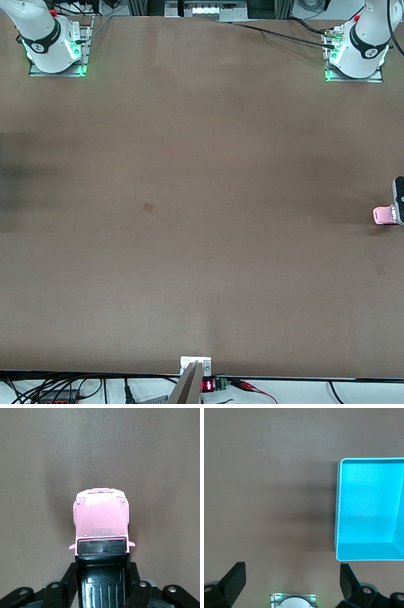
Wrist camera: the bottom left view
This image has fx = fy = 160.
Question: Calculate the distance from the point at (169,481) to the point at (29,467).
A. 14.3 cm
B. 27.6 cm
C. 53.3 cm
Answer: A. 14.3 cm

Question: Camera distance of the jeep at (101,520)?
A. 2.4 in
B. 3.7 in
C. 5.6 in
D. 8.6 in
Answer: C. 5.6 in

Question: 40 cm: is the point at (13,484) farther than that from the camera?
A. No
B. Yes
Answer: A. No

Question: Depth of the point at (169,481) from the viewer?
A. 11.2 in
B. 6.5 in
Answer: B. 6.5 in

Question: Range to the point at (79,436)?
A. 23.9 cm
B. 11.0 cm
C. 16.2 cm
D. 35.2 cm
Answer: C. 16.2 cm

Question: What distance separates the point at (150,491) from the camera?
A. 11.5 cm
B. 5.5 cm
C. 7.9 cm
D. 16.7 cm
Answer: D. 16.7 cm

